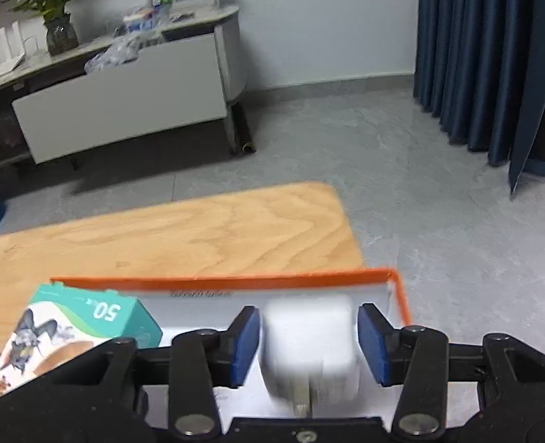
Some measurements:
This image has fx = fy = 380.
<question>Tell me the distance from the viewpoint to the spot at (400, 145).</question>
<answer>Roughly 1.169 m.</answer>
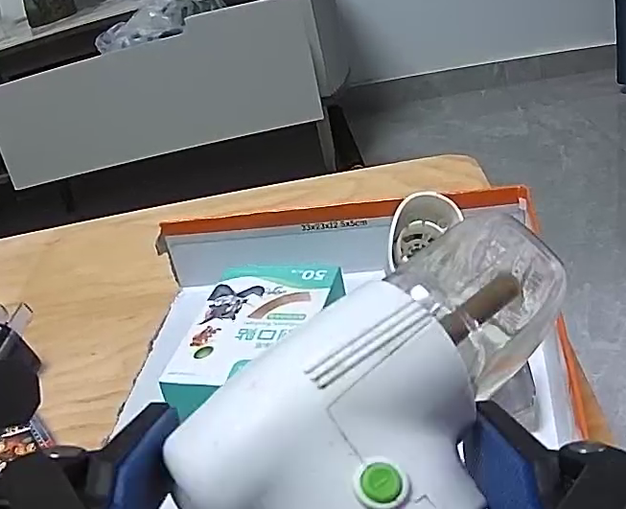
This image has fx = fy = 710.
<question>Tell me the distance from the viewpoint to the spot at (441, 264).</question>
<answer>Roughly 0.135 m.</answer>
